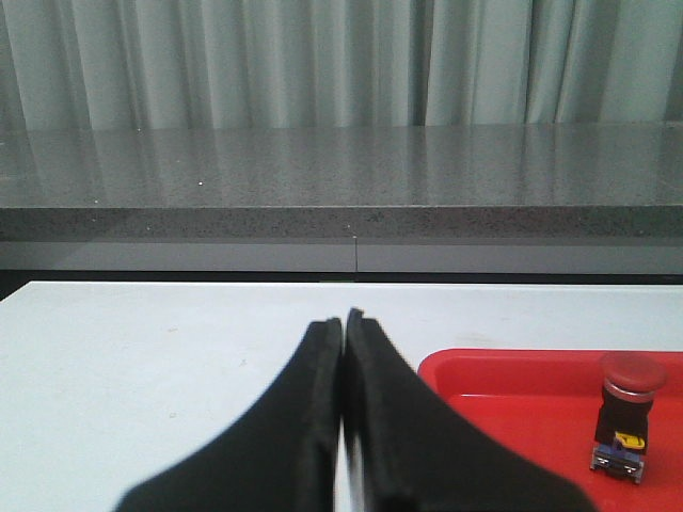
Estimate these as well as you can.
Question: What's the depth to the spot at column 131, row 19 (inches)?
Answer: It's 45.5in away.

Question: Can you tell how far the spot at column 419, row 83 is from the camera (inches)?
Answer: It's 46.8in away.

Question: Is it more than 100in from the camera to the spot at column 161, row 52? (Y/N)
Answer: N

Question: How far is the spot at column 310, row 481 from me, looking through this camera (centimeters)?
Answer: 6.1cm, roughly.

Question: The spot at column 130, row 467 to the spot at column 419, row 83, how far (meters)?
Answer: Roughly 1.012m.

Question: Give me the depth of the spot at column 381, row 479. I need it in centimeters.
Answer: Its depth is about 6.3cm.

